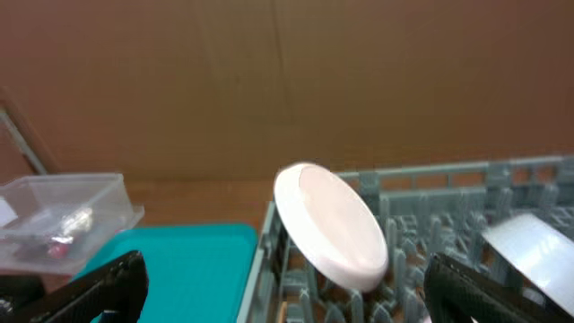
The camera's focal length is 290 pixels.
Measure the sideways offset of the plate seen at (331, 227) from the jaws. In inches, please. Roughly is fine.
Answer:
Best guess: 2 in to the right.
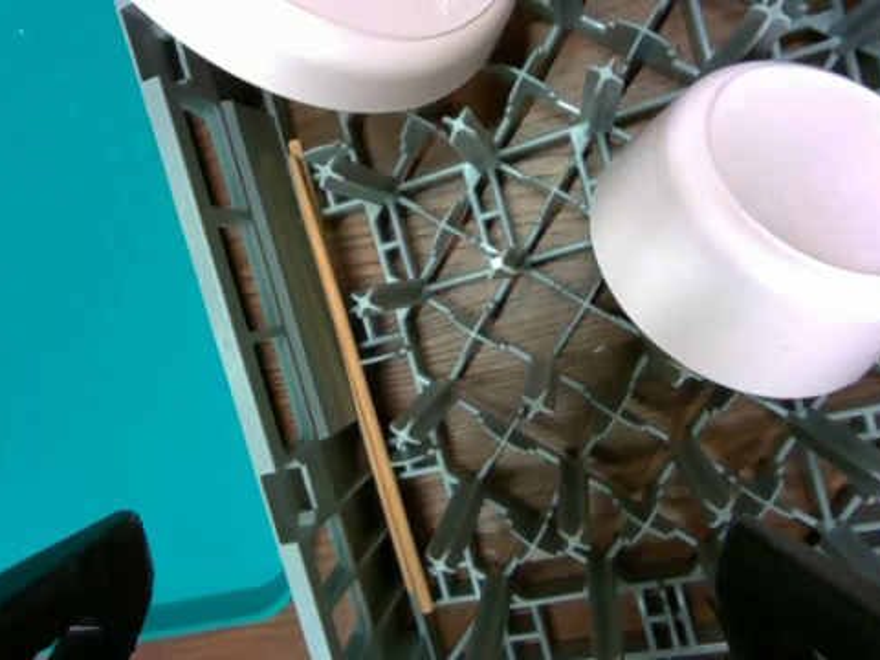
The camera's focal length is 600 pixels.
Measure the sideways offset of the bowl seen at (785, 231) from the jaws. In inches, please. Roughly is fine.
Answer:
Best guess: 4 in to the right.
